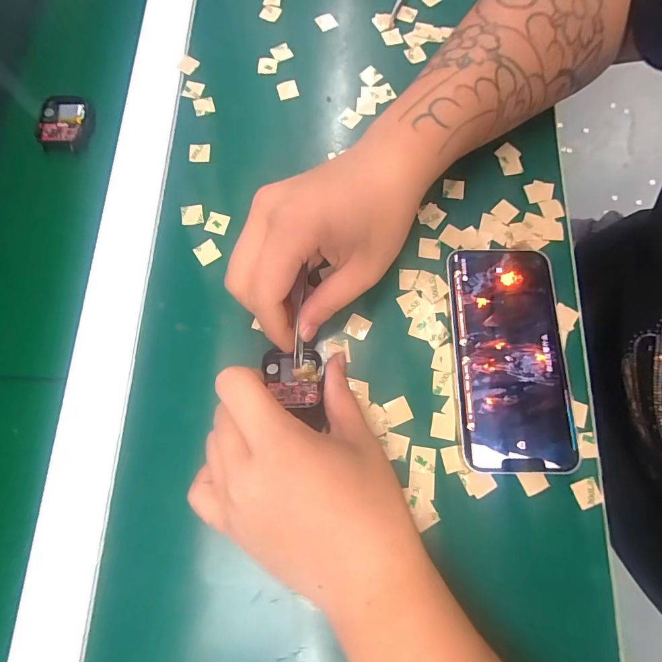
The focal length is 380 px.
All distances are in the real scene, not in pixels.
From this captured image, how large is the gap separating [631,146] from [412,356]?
1.328 m

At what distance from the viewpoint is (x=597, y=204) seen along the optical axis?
4.023 feet

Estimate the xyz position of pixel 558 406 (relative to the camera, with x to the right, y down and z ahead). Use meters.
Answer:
(0.141, 0.047, 0.234)

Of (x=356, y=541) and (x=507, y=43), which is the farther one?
(x=507, y=43)

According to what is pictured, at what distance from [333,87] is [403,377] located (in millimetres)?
237

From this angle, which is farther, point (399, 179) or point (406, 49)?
point (406, 49)

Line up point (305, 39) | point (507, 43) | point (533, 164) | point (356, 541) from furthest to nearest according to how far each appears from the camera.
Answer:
1. point (305, 39)
2. point (533, 164)
3. point (507, 43)
4. point (356, 541)

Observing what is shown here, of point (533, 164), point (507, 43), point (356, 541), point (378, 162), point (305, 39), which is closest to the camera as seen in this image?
point (356, 541)

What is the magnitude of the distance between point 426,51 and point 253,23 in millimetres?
147

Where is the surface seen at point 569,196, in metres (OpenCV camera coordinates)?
(0.789, -0.444, 1.249)

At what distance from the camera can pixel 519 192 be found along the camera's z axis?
0.281 meters

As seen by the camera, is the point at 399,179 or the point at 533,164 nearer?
the point at 399,179

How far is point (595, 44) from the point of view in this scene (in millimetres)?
241

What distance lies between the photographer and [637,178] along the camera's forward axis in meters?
1.154

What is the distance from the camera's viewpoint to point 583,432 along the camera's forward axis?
0.239 metres

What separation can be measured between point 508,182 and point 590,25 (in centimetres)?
9.6

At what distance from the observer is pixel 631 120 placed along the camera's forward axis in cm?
107.4

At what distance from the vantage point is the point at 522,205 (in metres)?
0.277

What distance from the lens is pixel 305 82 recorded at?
0.304 m

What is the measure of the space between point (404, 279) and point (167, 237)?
171 mm

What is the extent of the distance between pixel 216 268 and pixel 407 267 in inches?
5.26

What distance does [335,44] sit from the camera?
0.314 metres

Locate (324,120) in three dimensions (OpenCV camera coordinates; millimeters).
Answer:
(-5, -165, 296)
